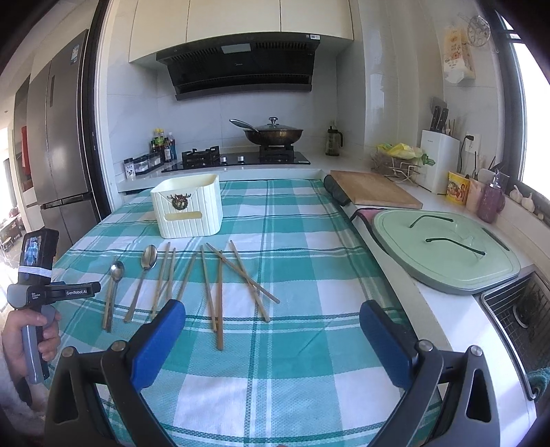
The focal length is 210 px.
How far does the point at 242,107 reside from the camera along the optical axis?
3.986 feet

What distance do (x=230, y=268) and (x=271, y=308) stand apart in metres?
0.125

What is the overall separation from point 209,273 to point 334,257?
0.248 m

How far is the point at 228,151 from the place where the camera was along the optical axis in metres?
1.366

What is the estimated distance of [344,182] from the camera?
0.621m

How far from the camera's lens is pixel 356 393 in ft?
0.588

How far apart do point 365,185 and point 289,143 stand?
59.6 cm

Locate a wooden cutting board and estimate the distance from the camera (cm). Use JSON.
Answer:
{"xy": [375, 191], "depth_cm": 54.1}

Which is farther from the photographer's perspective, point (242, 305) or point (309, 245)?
point (309, 245)

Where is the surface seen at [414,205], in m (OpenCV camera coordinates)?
(0.382, -0.086, 0.469)

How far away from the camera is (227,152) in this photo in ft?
4.506

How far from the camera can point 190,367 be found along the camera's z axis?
21.5 centimetres

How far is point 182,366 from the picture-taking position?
21.4 centimetres

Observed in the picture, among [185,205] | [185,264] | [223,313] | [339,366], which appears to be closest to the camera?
[339,366]

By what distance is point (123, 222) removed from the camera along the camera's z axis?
591mm

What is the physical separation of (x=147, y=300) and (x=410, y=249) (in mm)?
455

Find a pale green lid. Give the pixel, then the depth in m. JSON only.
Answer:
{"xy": [447, 254], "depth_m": 0.271}

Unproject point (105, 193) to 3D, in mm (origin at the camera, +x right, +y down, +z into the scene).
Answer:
(-862, -233, 827)
